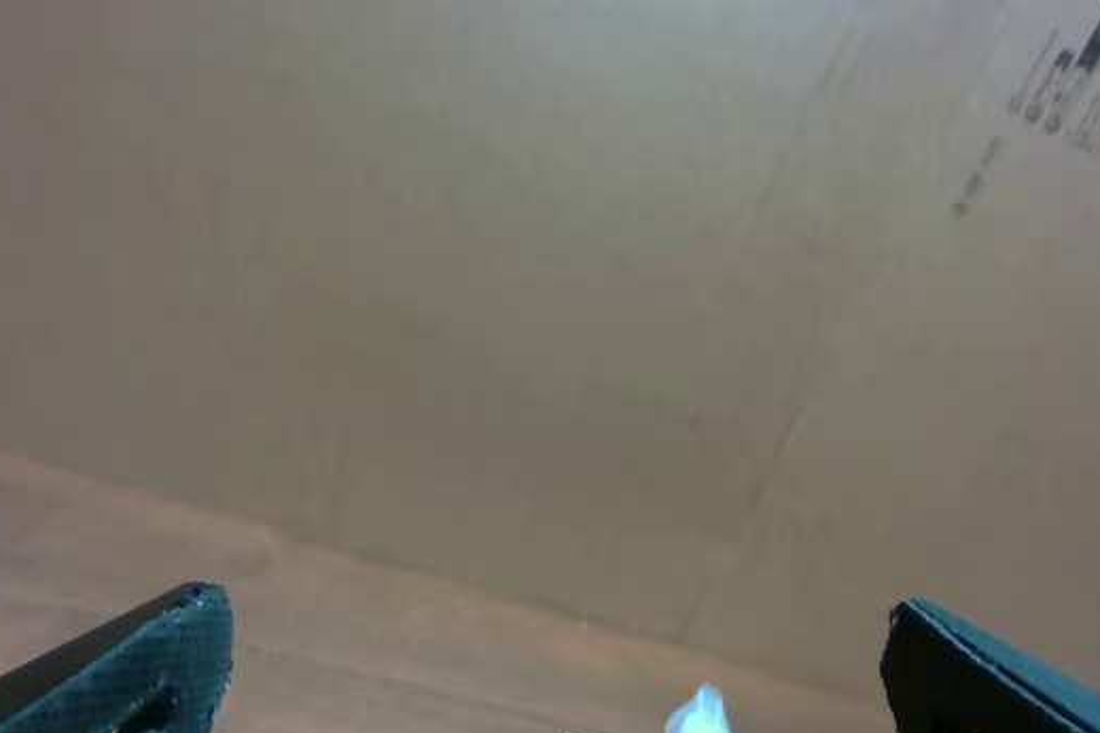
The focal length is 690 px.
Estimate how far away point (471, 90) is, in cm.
55.6
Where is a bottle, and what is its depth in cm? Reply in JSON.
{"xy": [696, 727], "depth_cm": 34.2}
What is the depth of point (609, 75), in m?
0.57
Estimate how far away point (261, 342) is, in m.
0.59
